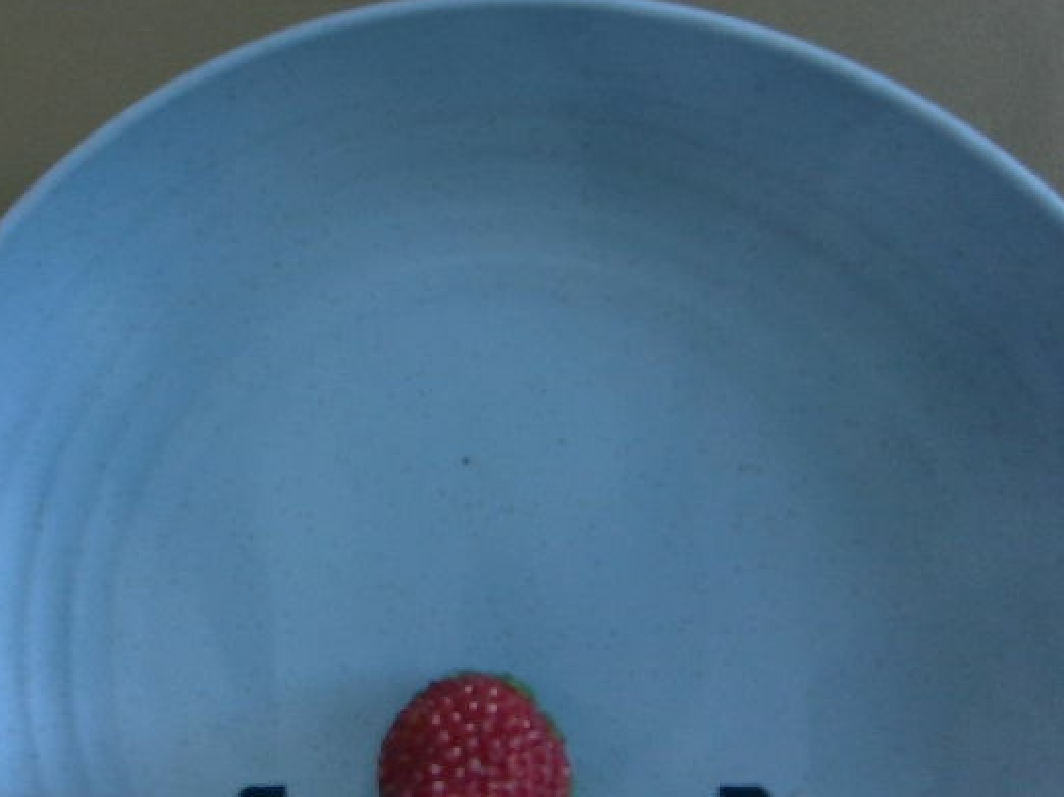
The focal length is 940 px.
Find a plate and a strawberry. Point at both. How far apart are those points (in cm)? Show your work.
Plate: at (480, 329), depth ≈ 16.9 cm
Strawberry: at (471, 740), depth ≈ 15.7 cm
Offset across the image ≈ 6.8 cm
Depth offset = 16.9 - 15.7 = 1.2 cm
Total distance = sqrt(offset across the image^2 + depth offset^2) = sqrt(6.8^2 + 1.2^2) = 6.9 cm
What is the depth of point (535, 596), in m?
0.17
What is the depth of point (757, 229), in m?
0.16
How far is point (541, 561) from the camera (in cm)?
16.8
